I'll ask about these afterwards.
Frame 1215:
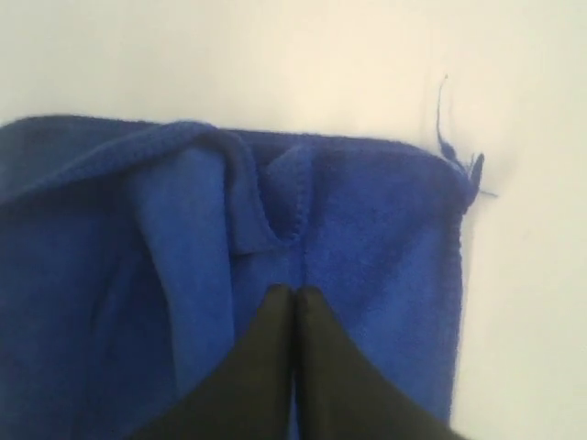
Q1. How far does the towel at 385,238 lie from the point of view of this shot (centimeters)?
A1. Approx. 20.0 cm

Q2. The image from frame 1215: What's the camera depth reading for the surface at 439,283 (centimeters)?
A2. Approx. 19.1 cm

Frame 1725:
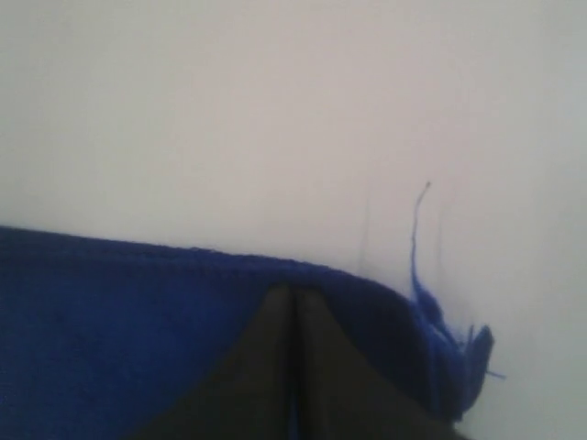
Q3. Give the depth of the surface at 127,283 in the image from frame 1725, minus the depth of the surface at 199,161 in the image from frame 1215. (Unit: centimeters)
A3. -7.9 cm

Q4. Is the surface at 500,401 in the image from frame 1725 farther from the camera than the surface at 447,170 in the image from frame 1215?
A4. No

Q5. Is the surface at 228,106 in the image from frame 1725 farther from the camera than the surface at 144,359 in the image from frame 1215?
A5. No

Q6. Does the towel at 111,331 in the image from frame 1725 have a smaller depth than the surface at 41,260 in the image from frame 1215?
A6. Yes

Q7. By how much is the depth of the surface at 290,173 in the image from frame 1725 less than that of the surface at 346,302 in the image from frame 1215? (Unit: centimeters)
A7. 6.5 cm

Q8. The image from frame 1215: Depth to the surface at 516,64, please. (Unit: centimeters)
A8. Approx. 18.9 cm

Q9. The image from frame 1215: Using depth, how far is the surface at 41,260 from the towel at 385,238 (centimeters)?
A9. Approx. 17.5 cm

